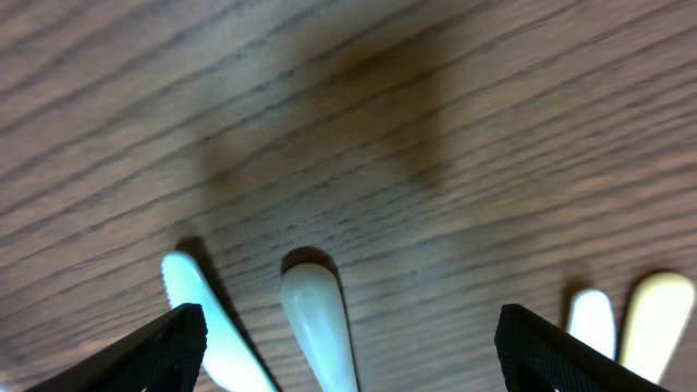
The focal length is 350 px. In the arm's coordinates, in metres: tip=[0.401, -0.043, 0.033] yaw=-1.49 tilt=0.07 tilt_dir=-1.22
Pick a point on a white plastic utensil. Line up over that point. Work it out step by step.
White plastic utensil: at (310, 295)
Where the gripper would land: (338, 245)
Error right in the picture ≈ -0.010 m
Error up in the picture ≈ -0.015 m
Picture right, in the arm's axes = (cos(yaw), sin(yaw)) = (cos(-1.49), sin(-1.49)) = (0.081, -0.997)
Picture up, in the arm's axes = (-sin(yaw), cos(yaw)) = (0.997, 0.081)
Move = error right × picture right + error up × picture up = -0.010 × (0.081, -0.997) + (-0.015) × (0.997, 0.081) = (-0.016, 0.009) m
New position = tip + move = (0.401, -0.043) + (-0.016, 0.009) = (0.385, -0.034) m
Length of the move = √((-0.016)² + 0.009²) = 0.018 m
Lined up before the move (within 0.02 m)? 0.018 < 0.02, so yes
